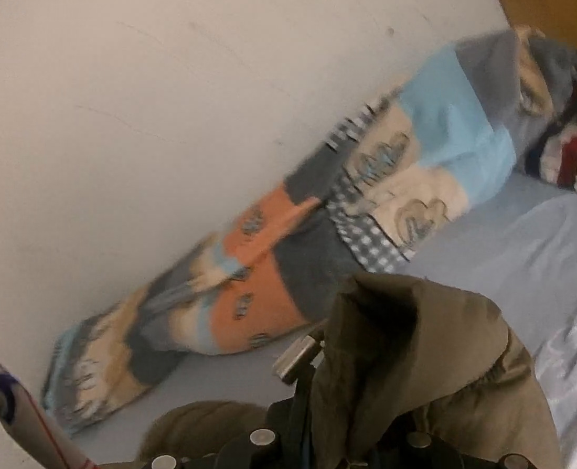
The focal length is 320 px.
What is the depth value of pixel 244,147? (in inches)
about 35.5 inches
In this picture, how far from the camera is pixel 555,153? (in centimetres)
about 39.0 centimetres
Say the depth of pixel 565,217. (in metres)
about 0.344 metres
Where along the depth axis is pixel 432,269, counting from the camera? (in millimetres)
about 437 millimetres
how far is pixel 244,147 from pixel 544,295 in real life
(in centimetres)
about 81.2 centimetres
